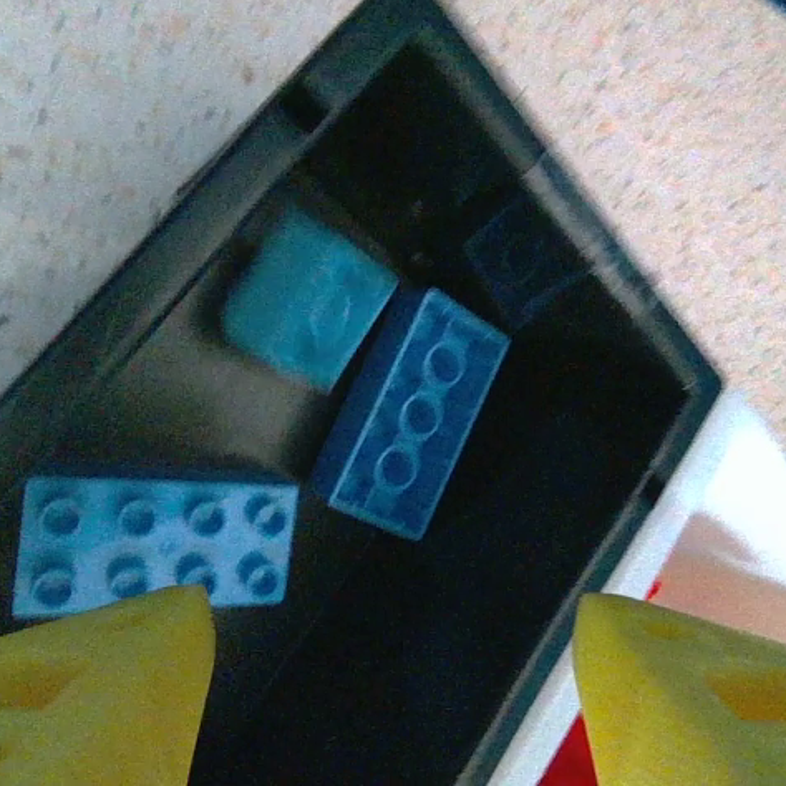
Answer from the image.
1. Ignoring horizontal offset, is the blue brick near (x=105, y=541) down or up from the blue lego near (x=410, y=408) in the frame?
Down
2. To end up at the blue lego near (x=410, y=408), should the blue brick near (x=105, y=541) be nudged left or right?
Right
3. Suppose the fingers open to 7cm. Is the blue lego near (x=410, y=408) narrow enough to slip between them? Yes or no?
Yes
